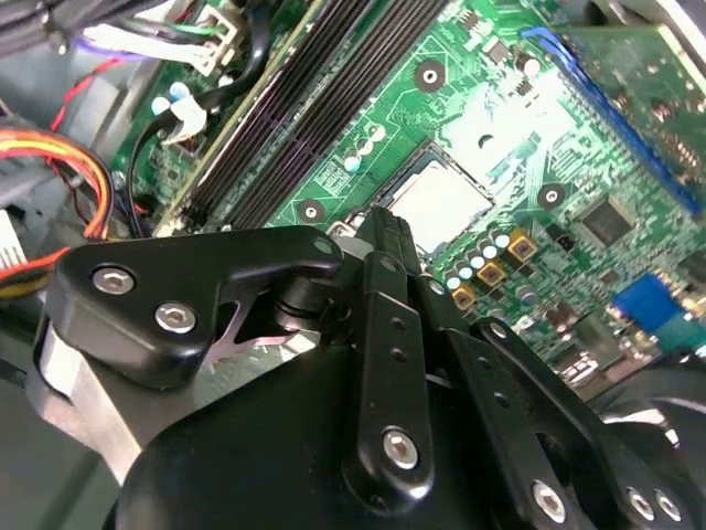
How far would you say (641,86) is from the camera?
12.5 centimetres

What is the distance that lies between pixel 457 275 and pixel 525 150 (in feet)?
0.207

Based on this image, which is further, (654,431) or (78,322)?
(654,431)

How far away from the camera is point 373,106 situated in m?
0.175

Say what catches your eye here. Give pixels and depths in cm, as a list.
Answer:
- cpu (440, 205): 19.0 cm

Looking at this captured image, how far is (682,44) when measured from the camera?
99 millimetres

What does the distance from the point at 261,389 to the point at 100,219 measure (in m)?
0.131

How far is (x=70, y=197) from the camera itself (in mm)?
206

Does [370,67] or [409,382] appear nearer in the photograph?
[409,382]

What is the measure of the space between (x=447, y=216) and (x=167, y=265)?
136 millimetres

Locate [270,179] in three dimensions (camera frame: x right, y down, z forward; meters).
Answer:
(-0.035, -0.035, 0.187)

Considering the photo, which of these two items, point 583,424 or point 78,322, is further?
point 583,424

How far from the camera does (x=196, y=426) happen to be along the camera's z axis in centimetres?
6.0

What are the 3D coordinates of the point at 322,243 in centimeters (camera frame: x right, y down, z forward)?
(-0.8, -0.5, 11.4)

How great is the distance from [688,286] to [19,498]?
322mm

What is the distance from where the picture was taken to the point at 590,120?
0.575ft

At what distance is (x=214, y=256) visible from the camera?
0.090 meters

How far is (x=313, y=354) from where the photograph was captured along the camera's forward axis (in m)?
0.084
